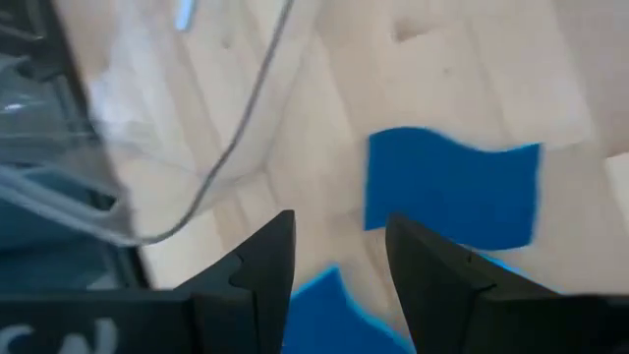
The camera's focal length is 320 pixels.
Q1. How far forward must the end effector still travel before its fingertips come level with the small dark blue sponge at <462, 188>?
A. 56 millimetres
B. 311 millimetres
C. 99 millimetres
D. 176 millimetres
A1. C. 99 millimetres

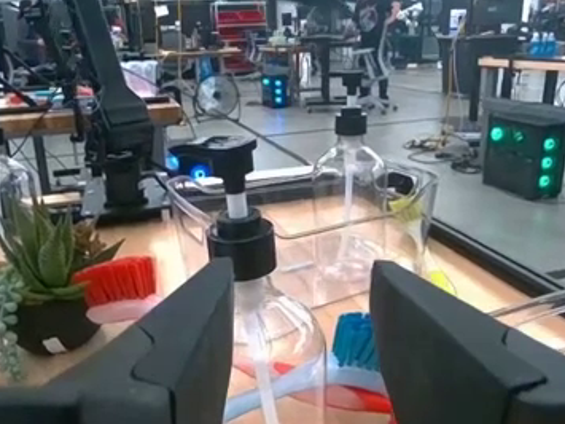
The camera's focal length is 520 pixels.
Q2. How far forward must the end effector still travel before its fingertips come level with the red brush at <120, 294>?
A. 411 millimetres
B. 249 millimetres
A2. B. 249 millimetres

